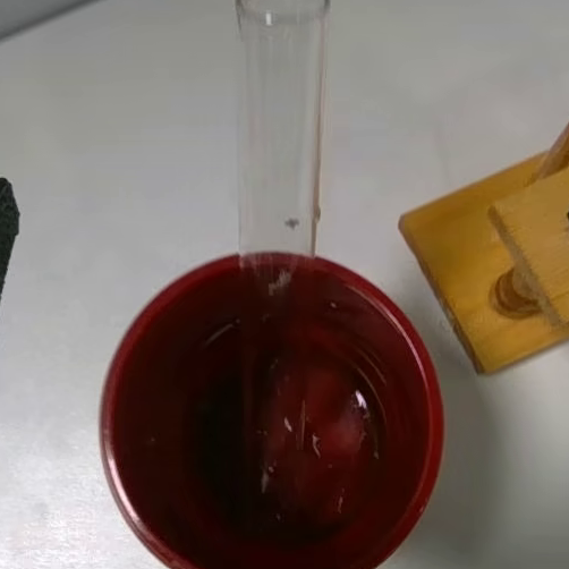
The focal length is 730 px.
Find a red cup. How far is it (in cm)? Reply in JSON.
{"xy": [269, 400], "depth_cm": 25.7}
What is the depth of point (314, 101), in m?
0.30
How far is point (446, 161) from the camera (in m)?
0.29
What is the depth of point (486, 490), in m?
0.25
